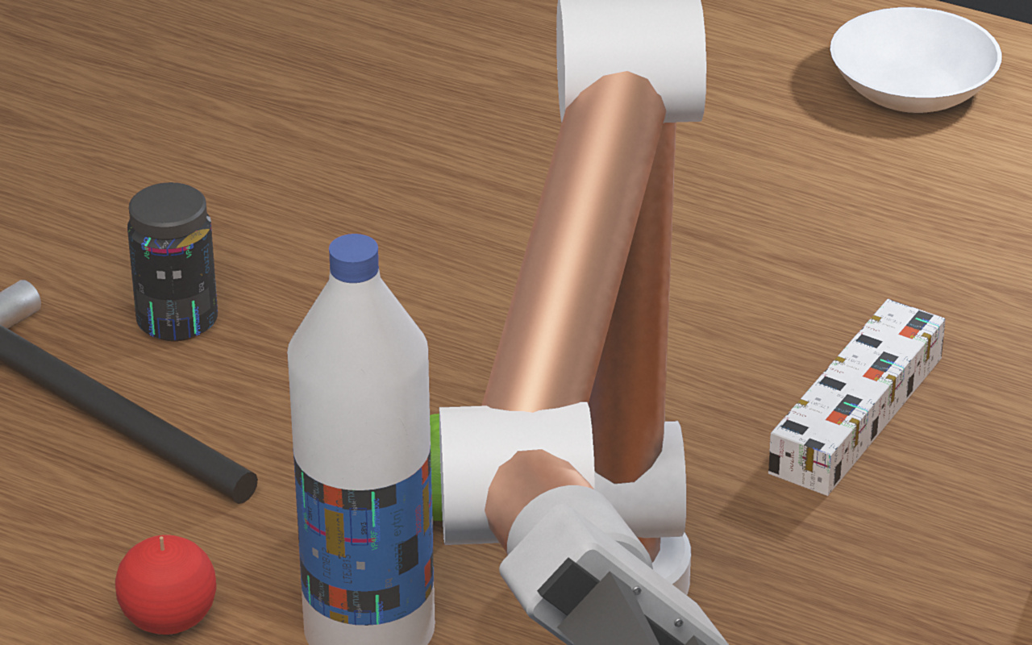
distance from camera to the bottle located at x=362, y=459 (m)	1.91
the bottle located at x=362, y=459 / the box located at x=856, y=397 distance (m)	0.44
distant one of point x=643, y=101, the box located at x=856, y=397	box located at x=856, y=397
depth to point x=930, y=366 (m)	2.27
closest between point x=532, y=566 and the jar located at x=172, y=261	point x=532, y=566
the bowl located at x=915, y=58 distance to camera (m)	2.62
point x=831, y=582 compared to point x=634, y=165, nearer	point x=634, y=165
